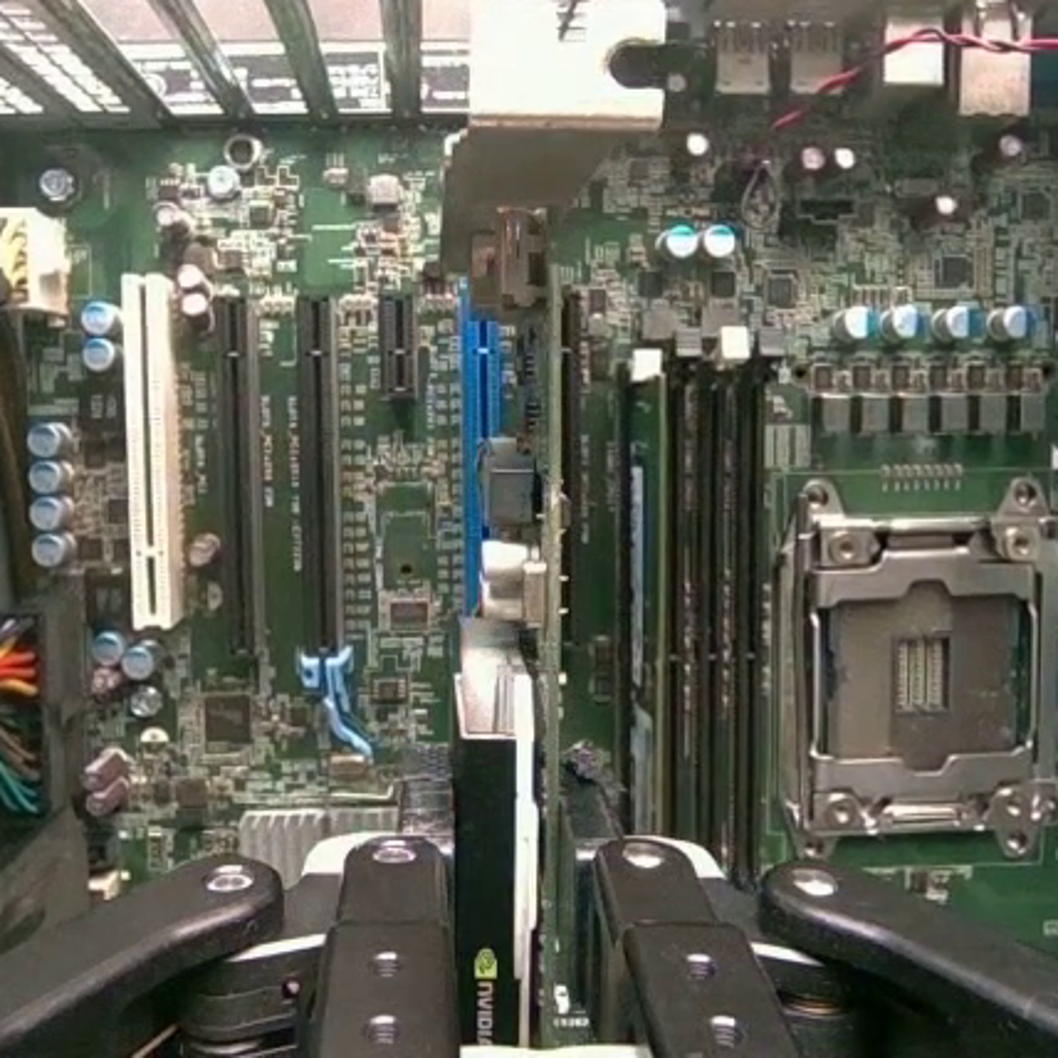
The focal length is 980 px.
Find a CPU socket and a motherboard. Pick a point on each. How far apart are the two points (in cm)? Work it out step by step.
CPU socket: pixel (915, 639), depth ≈ 25.4 cm
Motherboard: pixel (871, 389), depth ≈ 25.1 cm
Gap across the image ≈ 6.7 cm
Depth gap = 25.4 - 25.1 = 0.3 cm
Total distance = √(gap across the image² + depth gap²) = √(6.7² + 0.3²) = 6.7 cm
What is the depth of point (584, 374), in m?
0.248
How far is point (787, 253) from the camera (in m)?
0.249
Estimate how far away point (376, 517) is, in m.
0.250
